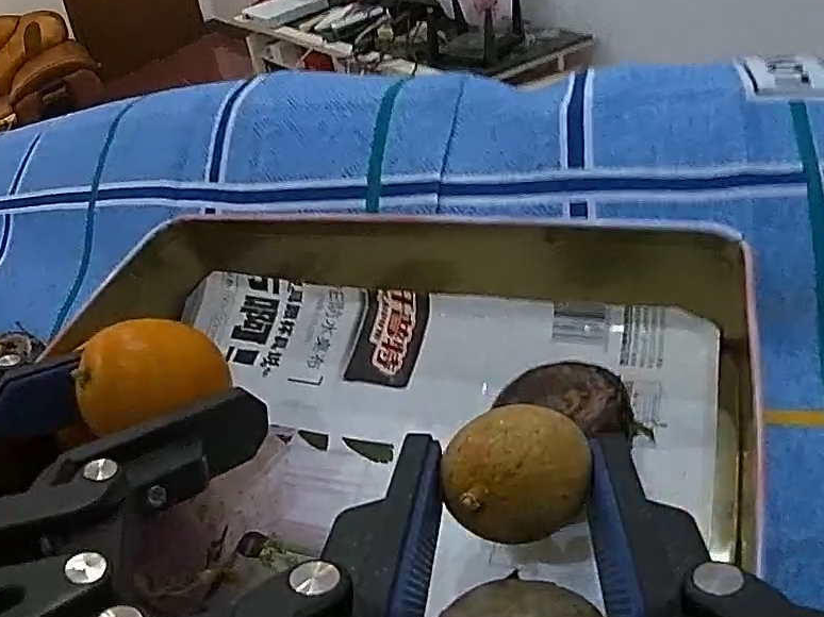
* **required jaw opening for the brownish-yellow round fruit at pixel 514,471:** 0.026 metres
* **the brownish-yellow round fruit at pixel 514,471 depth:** 0.106 metres
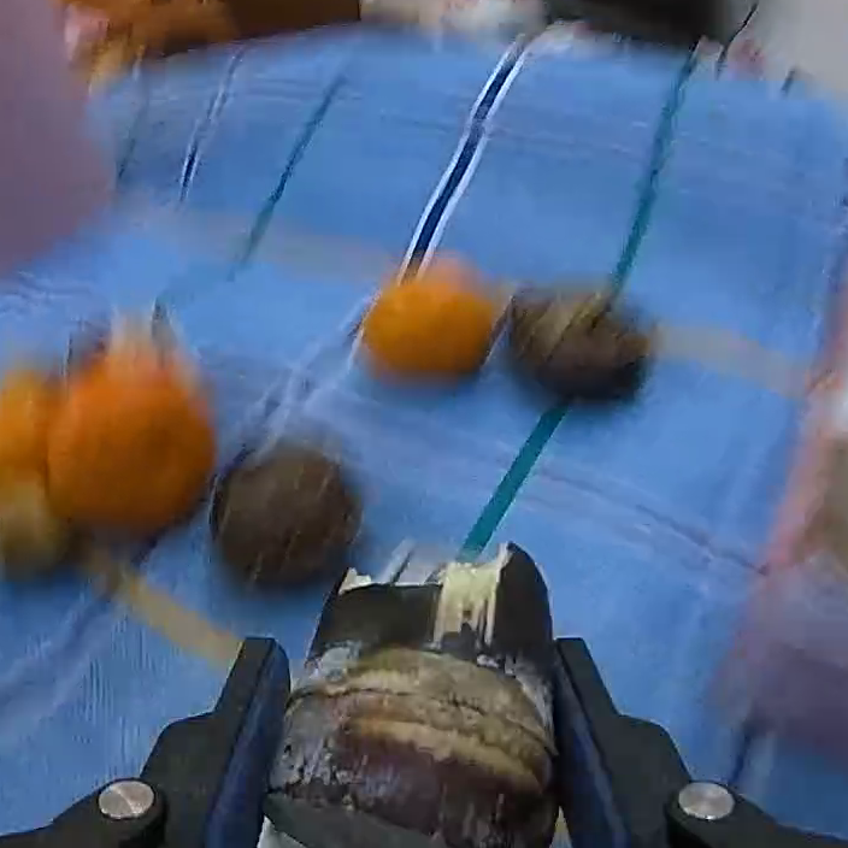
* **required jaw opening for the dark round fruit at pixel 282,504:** 0.038 metres
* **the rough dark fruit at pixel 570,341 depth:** 0.214 metres
